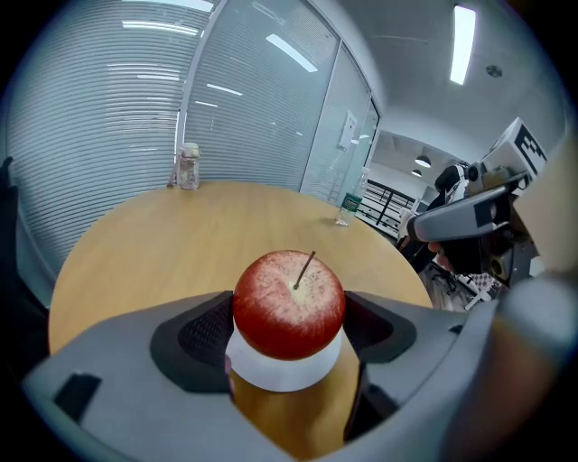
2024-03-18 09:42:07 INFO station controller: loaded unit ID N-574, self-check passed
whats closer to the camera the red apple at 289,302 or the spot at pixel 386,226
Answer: Going with the red apple at 289,302.
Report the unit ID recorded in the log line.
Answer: N-574
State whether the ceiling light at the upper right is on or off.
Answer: On
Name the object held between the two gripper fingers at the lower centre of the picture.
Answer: It is a red apple with a stem.
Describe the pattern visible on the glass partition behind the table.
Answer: Thin horizontal lines, like blinds
